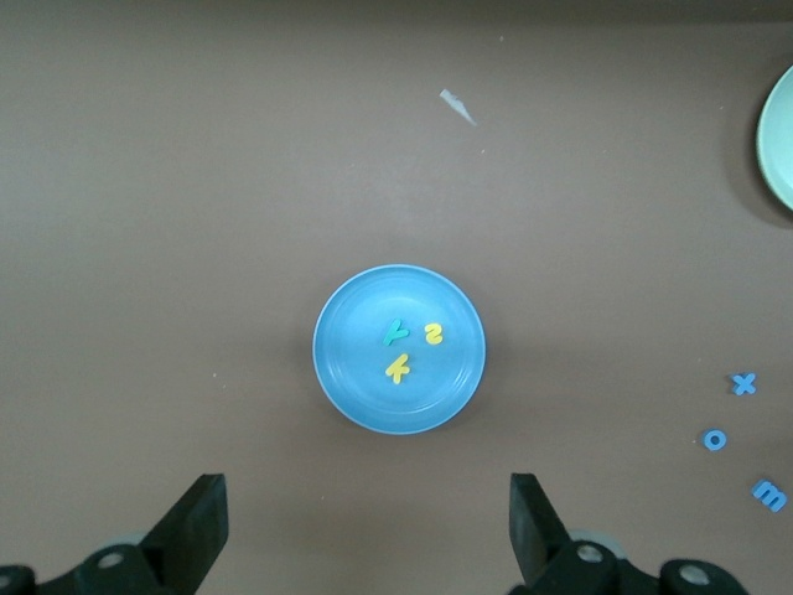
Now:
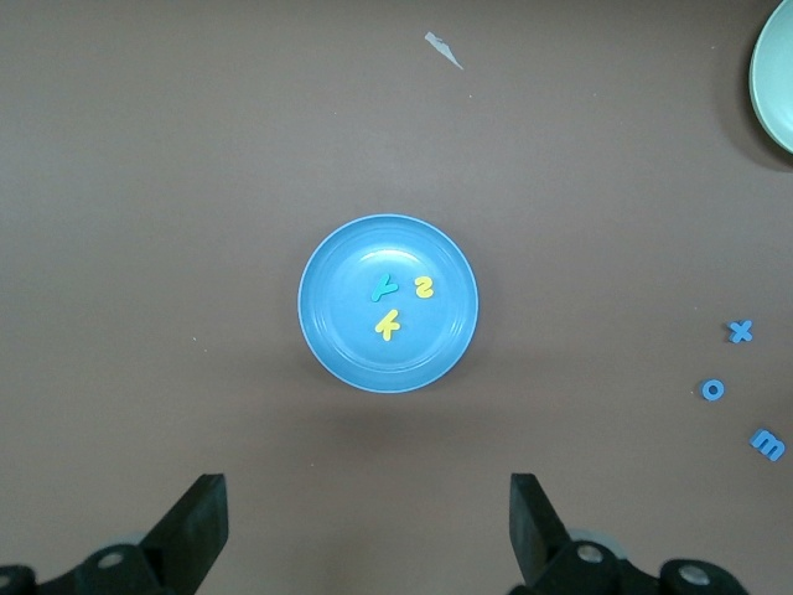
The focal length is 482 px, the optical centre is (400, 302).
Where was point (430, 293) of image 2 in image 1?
[439, 339]
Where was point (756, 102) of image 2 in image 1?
[762, 162]
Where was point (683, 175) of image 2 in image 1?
[689, 230]
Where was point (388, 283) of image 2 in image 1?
[399, 328]
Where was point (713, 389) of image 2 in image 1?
[715, 439]
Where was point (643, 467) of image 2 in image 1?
[644, 513]
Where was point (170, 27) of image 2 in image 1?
[199, 82]
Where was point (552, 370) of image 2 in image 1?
[555, 415]
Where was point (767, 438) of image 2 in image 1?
[769, 489]
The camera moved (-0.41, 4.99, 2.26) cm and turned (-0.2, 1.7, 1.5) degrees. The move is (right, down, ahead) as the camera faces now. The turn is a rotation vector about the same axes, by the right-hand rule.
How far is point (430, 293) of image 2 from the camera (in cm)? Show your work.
In image 1: (439, 339)
Lens distortion: small
With the camera's turn undone = (439, 339) rotated by (0.2, -1.7, -1.5) degrees = (426, 336)
Shift in y = 336 - 293 = 43 px
Pixels from centre = 336 - 302 = 34 px
Depth = (focal length * move down - pixels from centre * move ahead) / shift = (482 * 4.99 - 34 * 2.26) / 43 = (2405.18 - 76.84) / 43 = 2328.34 / 43 = 54.1 cm
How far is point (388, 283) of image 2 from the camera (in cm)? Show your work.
In image 1: (399, 328)
Lens distortion: small
With the camera's turn undone = (399, 328) rotated by (0.2, -1.7, -1.5) degrees = (385, 327)
Shift in y = 327 - 283 = 44 px
Pixels from centre = 327 - 302 = 25 px
Depth = (focal length * move down - pixels from centre * move ahead) / shift = (482 * 4.99 - 25 * 2.26) / 44 = (2405.18 - 56.5) / 44 = 2348.68 / 44 = 53.4 cm
